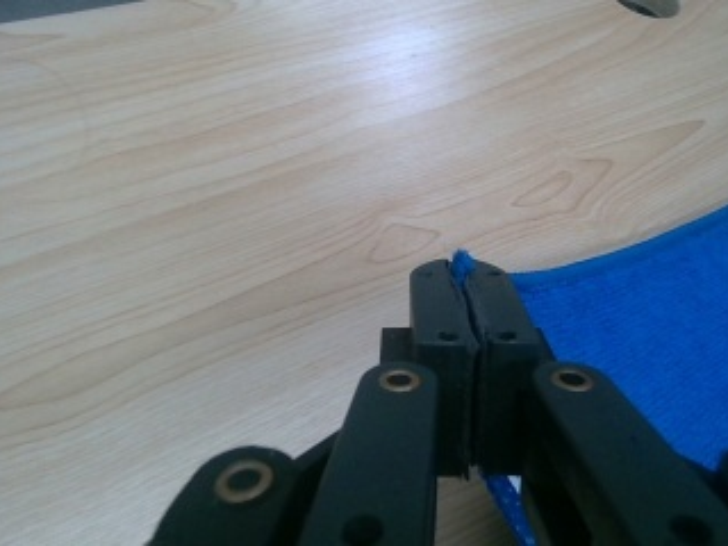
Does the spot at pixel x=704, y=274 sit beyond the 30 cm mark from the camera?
no
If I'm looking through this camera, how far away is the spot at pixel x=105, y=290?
It's 17 cm away.
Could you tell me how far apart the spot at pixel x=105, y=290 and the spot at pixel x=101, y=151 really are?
7 cm
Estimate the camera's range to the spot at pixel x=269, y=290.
It's roughly 18 cm from the lens.
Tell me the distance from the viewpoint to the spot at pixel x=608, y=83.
26 cm or so.
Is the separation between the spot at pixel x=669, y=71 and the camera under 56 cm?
yes
